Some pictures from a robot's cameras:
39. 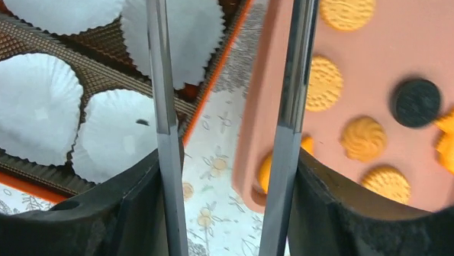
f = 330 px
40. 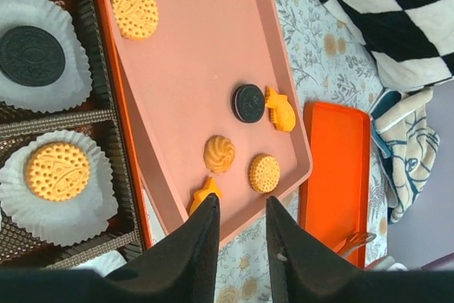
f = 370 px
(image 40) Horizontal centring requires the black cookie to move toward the right.
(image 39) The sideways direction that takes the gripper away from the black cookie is left.
